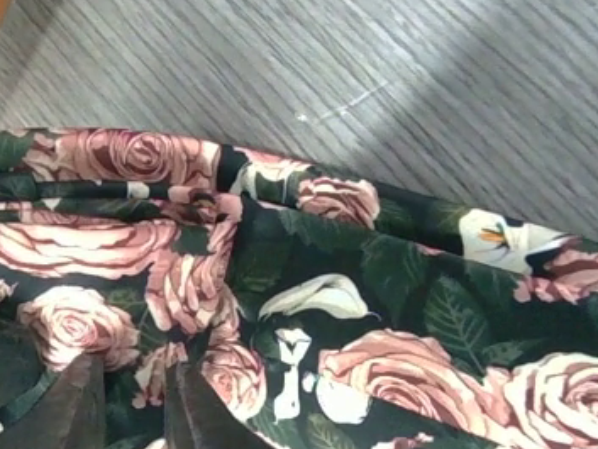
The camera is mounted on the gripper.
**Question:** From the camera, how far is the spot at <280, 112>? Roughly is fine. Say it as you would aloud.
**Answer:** one hundred fifty-eight millimetres

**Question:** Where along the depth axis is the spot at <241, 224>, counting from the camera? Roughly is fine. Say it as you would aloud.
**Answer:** one hundred fifty-five millimetres

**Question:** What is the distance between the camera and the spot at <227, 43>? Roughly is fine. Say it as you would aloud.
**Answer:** one hundred sixty millimetres

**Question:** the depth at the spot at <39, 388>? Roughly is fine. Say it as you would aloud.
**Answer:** one hundred thirty-eight millimetres

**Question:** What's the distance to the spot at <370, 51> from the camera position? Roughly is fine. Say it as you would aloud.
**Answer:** one hundred forty-five millimetres

